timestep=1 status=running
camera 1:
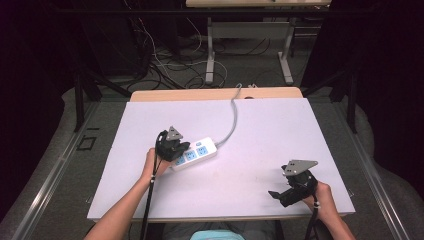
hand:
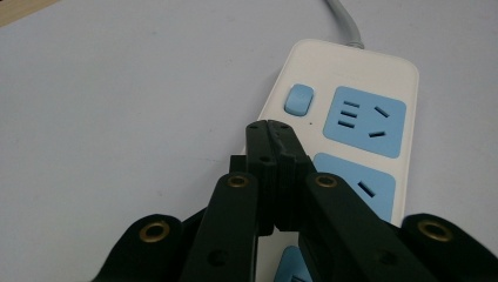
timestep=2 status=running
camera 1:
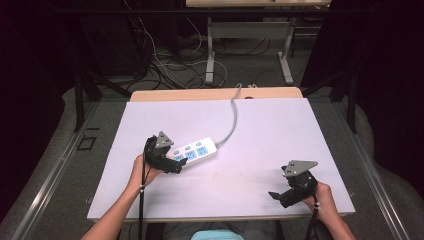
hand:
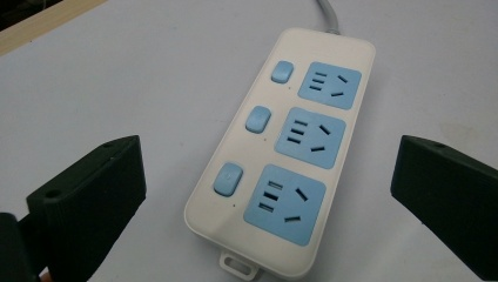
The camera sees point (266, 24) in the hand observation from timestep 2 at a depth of 25.1 centimeters.
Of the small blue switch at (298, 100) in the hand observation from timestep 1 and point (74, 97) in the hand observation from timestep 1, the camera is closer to the small blue switch at (298, 100) in the hand observation from timestep 1.
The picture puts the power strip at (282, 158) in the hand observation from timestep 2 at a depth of 14.3 centimeters.
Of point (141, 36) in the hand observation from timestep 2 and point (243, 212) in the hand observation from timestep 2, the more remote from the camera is point (141, 36) in the hand observation from timestep 2.
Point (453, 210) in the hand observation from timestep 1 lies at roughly 12.7 centimeters from the camera.
